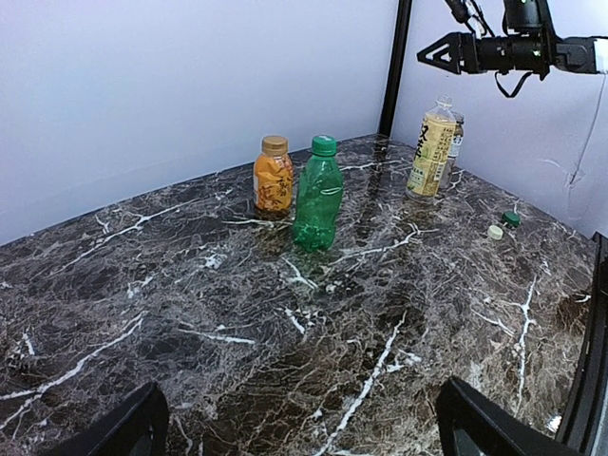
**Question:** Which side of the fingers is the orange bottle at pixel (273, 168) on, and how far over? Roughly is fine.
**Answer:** left by 4 centimeters

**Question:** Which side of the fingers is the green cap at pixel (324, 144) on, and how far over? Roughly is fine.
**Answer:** right by 3 centimeters

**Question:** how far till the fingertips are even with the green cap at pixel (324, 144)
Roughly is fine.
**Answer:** 32 centimeters

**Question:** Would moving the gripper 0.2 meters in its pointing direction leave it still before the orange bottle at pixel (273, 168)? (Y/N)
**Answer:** Y

